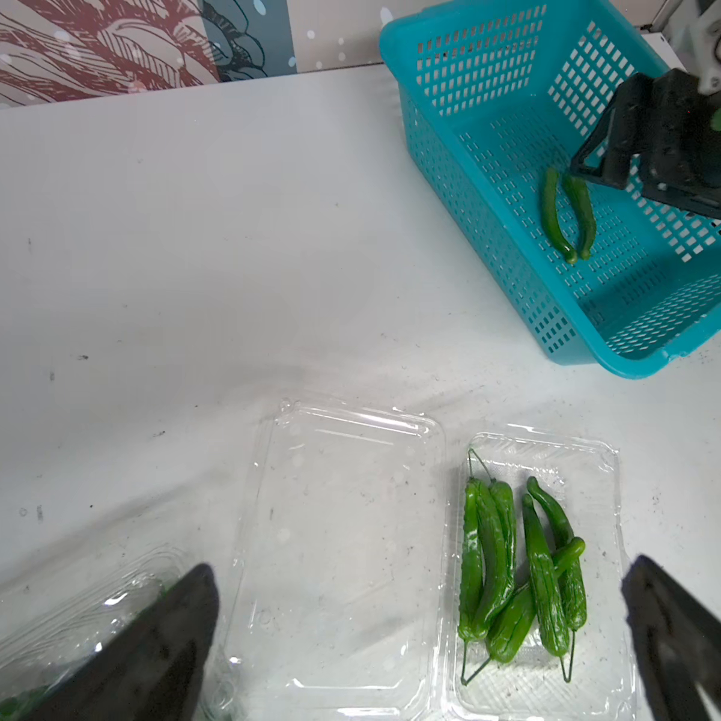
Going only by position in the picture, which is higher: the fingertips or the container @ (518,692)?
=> The fingertips
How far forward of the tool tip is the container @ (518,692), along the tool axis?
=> 9.9 centimetres
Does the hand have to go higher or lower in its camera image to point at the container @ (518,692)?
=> Down
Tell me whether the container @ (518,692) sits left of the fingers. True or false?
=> False
